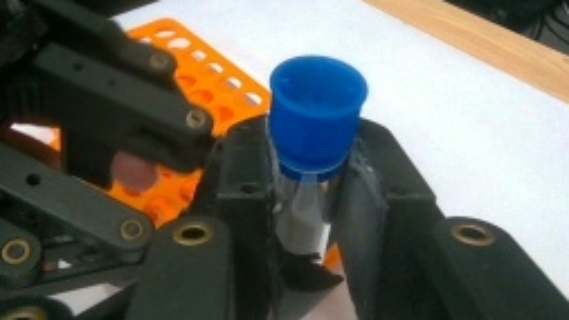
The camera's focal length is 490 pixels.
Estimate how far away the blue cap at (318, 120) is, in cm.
7.5
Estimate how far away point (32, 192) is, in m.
0.102
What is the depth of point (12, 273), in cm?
9.2
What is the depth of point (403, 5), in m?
0.536
